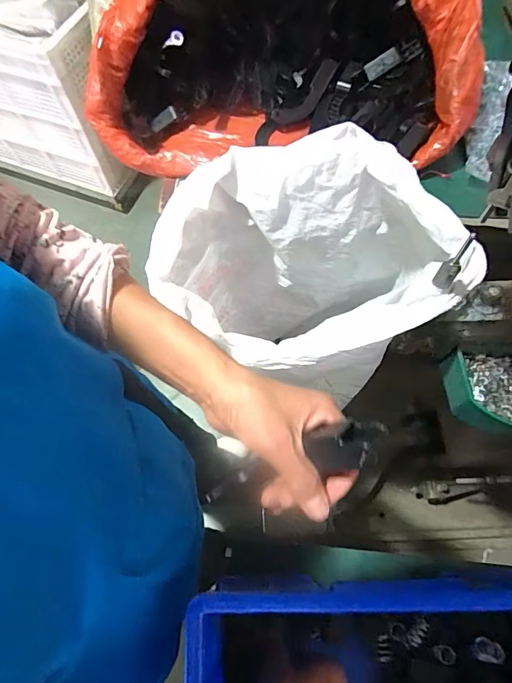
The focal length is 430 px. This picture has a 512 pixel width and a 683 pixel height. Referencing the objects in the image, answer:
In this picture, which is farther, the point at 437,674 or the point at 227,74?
the point at 227,74

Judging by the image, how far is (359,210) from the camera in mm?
600

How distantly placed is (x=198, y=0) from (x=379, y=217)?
39.8cm

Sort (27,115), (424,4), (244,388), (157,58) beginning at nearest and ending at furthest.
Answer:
(244,388) → (424,4) → (157,58) → (27,115)

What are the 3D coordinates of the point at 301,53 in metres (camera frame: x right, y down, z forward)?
(0.068, -0.428, 0.634)

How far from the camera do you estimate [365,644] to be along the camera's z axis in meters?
0.408

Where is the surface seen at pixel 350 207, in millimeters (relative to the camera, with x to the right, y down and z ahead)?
(133, -187, 598)

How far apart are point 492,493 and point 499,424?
2.157 ft

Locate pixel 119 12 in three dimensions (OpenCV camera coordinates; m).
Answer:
(-0.186, -0.449, 0.583)

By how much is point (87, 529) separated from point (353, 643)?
1.027 feet

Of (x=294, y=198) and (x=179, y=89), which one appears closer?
(x=294, y=198)

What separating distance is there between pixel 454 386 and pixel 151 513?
33.1cm

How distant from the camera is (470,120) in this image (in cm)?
57.8

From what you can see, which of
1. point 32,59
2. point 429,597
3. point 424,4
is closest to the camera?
point 429,597

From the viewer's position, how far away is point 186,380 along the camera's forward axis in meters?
0.323

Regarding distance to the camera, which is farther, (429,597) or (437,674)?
(437,674)

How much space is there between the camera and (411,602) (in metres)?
0.327

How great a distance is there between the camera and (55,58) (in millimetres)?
1060

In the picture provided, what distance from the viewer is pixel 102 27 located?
588mm

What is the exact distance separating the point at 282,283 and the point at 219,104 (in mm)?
309

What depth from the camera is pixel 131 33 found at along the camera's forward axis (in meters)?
0.589

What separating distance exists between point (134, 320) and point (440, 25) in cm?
53.5

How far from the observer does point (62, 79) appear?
1.084 metres
